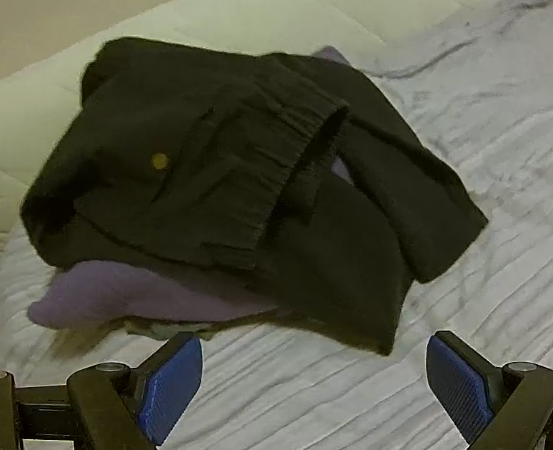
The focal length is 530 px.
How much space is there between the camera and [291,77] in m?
0.566

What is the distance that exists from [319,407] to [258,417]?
0.062m

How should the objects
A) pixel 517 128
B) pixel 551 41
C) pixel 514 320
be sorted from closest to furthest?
pixel 514 320, pixel 517 128, pixel 551 41

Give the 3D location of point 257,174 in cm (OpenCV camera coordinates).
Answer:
(-1.9, -4.9, 52.8)

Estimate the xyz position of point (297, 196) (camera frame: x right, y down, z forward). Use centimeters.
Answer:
(2.2, -3.0, 56.7)

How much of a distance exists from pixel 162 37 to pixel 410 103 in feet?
1.463

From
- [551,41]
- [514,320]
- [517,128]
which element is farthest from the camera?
[551,41]

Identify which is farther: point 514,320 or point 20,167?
point 20,167

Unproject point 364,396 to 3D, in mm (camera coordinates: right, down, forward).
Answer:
(86, 172, 510)

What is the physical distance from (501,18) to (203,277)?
87.3cm

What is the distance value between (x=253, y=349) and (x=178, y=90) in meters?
0.289

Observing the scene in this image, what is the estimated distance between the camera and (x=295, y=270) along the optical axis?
0.571 m

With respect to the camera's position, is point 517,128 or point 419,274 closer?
point 419,274

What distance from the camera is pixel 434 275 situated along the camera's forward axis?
1.952 ft

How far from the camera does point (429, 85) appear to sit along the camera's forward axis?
0.868 meters

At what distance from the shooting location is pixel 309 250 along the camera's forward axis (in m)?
0.578

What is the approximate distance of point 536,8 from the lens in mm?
1048

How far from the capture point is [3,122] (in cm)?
80.7

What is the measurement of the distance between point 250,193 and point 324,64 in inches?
8.16

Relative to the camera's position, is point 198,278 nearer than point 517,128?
Yes

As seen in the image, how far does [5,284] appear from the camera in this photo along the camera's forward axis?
766mm

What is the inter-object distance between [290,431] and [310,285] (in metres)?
0.157

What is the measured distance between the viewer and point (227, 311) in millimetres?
564
